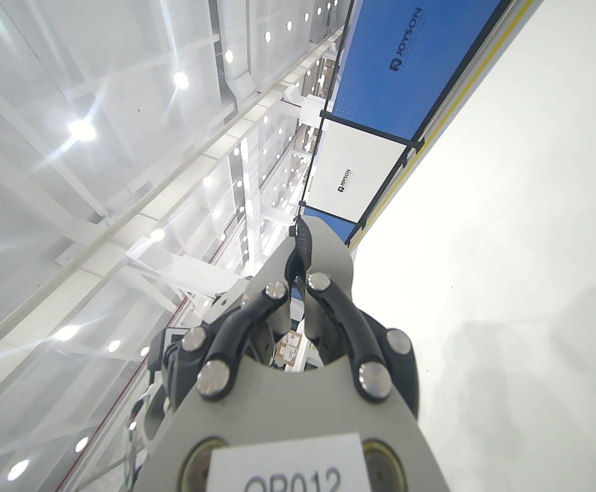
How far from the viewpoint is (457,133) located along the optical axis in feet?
1.10

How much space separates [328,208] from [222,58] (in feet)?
24.70

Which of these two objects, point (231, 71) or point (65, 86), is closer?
point (65, 86)

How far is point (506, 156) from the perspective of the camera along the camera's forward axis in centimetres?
21.7

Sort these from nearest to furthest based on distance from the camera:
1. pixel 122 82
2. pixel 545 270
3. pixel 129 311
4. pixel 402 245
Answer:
1. pixel 545 270
2. pixel 402 245
3. pixel 122 82
4. pixel 129 311

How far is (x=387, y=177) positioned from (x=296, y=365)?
2.28 m

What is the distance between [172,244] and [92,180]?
258.7 cm

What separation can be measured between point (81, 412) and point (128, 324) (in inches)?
100.36

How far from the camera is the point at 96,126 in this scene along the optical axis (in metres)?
4.91

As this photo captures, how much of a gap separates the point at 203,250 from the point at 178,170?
3.06m

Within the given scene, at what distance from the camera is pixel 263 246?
31.813 feet

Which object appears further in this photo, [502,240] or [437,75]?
[437,75]

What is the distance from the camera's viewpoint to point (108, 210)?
5704 millimetres

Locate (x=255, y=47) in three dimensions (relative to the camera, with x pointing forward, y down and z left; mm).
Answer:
(7544, -6880, 1658)

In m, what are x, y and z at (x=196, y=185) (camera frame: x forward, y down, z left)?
(6.752, -1.675, 3.379)

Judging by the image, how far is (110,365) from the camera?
6234mm

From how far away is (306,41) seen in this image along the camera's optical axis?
9605 millimetres

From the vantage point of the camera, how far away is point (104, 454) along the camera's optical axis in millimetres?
5909

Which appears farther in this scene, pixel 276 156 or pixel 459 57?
pixel 276 156

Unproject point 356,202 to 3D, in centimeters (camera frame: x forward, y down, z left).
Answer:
(299.2, -48.1, -79.3)

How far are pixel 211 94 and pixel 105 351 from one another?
8.76 metres

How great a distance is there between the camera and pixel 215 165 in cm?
721.8

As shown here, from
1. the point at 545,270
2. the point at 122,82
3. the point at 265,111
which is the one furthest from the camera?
the point at 265,111
